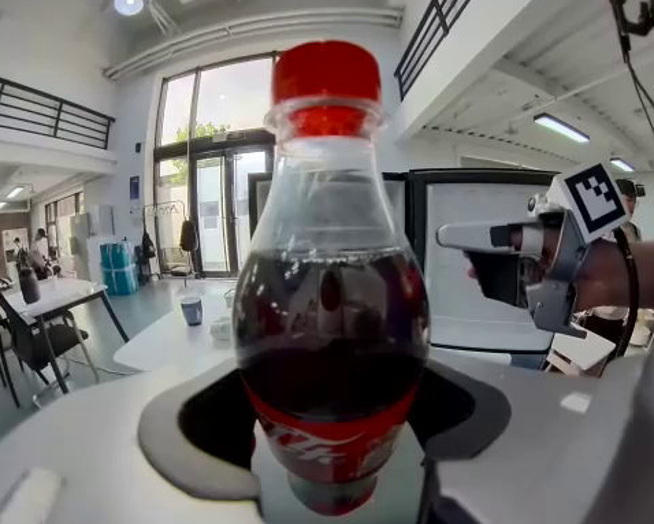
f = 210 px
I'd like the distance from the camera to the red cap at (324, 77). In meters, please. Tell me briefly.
Depth: 0.06 meters.
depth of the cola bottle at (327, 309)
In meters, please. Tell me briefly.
0.07 meters or so.
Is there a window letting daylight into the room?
Yes, there is a tall window with daylight coming through it.
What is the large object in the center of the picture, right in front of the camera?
A bottle of dark soda
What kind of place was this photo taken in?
It was taken indoors, in a bright, high-ceilinged room with white walls and tables.
